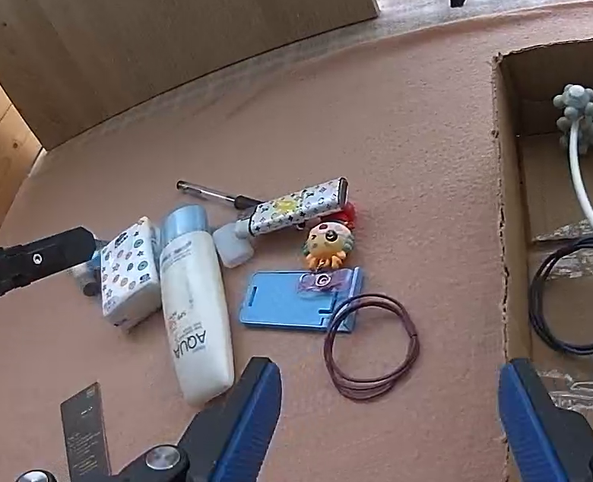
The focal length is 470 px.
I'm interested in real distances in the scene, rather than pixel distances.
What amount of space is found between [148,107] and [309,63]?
24.1cm

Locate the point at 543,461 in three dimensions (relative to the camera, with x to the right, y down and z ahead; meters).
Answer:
(0.044, 0.041, 0.071)

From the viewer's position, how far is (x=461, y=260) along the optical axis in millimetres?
238

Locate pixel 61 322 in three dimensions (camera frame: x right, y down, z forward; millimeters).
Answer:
(-223, 73, 395)

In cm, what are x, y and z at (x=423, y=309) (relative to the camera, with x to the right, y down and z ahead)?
(6.5, 3.6, 23.4)

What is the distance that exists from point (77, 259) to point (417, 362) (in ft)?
0.61

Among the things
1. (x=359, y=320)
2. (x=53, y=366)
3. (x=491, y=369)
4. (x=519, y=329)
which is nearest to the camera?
(x=519, y=329)

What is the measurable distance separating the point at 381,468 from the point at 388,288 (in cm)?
9.7

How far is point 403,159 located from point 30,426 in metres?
0.38

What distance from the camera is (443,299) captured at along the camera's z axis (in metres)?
0.23

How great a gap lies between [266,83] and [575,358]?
1.164ft

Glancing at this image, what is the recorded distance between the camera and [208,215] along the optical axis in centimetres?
36.2

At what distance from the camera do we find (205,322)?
0.891 feet

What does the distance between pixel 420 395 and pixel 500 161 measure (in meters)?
0.12

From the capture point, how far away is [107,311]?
320 mm

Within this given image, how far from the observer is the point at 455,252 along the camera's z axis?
242mm

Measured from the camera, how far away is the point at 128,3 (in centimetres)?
46.0

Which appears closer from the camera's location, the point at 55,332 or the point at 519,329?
the point at 519,329

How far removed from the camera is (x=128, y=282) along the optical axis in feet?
1.05

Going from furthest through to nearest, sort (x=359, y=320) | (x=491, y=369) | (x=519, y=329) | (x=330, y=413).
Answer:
1. (x=359, y=320)
2. (x=330, y=413)
3. (x=491, y=369)
4. (x=519, y=329)

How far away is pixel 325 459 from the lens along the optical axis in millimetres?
217

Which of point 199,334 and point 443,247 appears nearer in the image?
point 443,247

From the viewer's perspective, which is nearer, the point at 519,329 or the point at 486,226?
the point at 519,329
